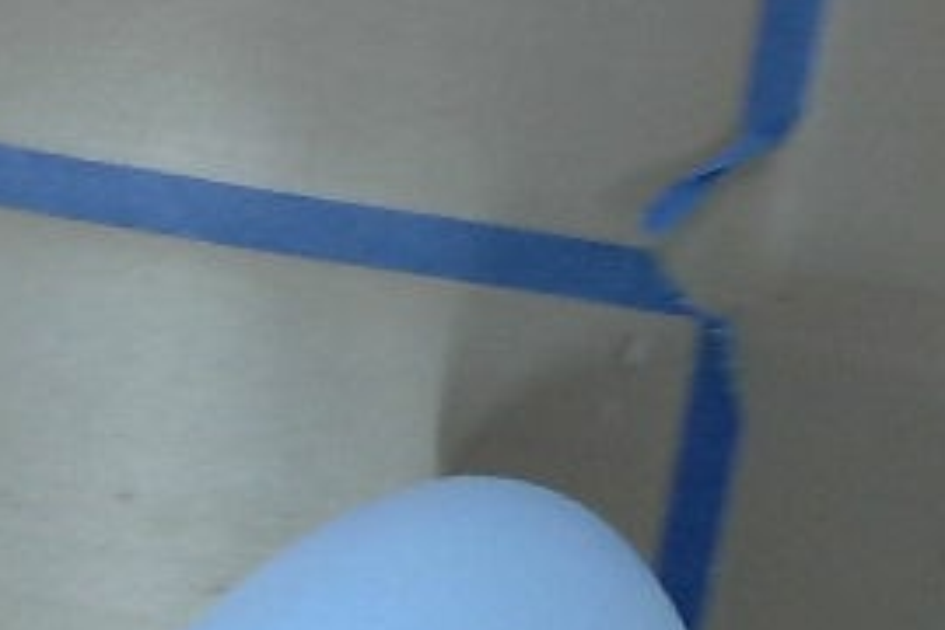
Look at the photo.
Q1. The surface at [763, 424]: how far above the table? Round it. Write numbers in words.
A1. zero centimetres

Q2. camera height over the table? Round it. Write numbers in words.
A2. twenty-six centimetres

